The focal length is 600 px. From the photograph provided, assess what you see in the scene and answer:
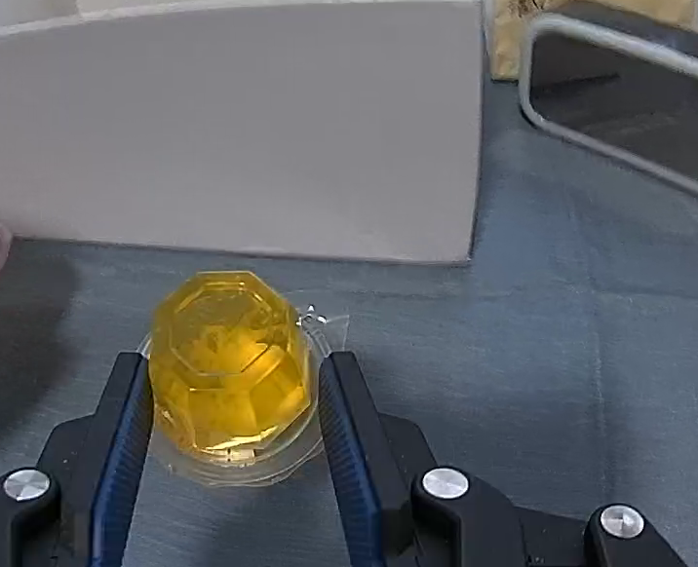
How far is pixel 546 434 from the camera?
200 millimetres

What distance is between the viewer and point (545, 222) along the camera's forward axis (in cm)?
27.2

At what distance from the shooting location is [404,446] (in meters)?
0.09

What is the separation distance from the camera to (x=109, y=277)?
262 mm

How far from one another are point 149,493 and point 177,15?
0.543 feet

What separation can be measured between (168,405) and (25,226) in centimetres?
21.3

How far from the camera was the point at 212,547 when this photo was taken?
0.583ft

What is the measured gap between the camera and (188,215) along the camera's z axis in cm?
25.5

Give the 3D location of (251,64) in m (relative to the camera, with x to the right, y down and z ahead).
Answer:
(-0.033, -0.076, 0.196)

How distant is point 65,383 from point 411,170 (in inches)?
6.35

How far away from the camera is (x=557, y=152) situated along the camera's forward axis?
12.18 inches

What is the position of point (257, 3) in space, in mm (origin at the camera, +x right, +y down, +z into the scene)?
(-27, -91, 178)

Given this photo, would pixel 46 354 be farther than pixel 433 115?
Yes

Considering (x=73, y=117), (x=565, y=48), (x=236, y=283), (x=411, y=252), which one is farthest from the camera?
(x=565, y=48)

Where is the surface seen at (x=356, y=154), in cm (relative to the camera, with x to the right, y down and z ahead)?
(0.3, -4.8, 22.0)

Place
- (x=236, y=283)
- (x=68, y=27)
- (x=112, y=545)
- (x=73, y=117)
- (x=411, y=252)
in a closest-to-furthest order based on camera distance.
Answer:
(x=112, y=545) → (x=236, y=283) → (x=68, y=27) → (x=73, y=117) → (x=411, y=252)

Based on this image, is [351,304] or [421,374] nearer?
[421,374]

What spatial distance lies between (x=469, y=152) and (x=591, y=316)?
0.279 feet

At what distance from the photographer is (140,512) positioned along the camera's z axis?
185mm

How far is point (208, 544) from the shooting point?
0.18 m

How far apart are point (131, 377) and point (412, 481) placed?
0.178ft

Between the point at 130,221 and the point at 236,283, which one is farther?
the point at 130,221

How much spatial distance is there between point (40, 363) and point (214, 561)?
4.64 inches
